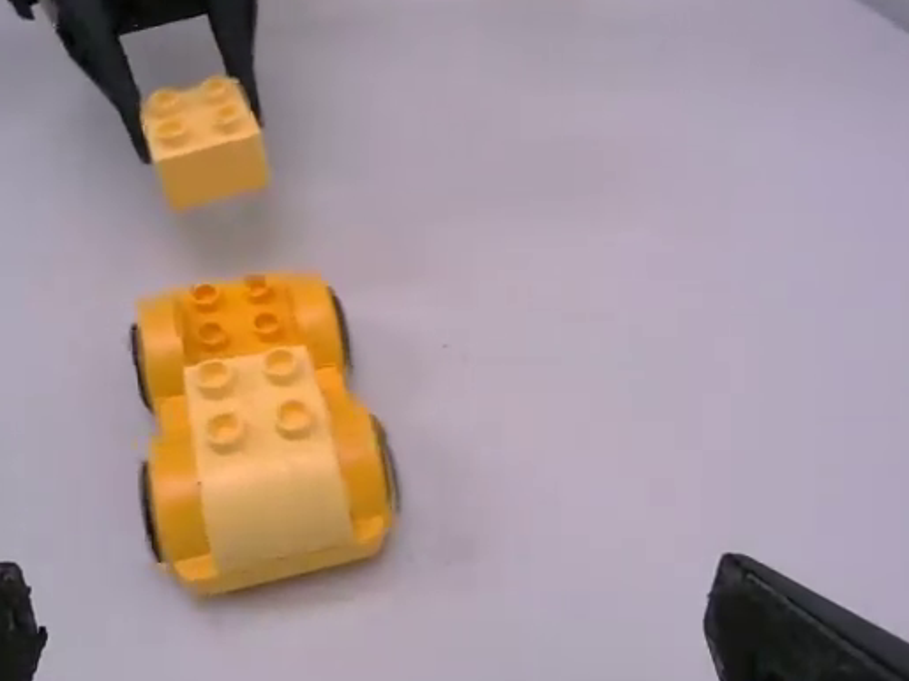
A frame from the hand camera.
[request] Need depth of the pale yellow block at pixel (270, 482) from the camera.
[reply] Roughly 15.3 cm.
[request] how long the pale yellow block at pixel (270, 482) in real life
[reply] Roughly 4.9 cm.
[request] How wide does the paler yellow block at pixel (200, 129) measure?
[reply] Roughly 3.2 cm.
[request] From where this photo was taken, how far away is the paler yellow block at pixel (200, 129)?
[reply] Roughly 20.2 cm.
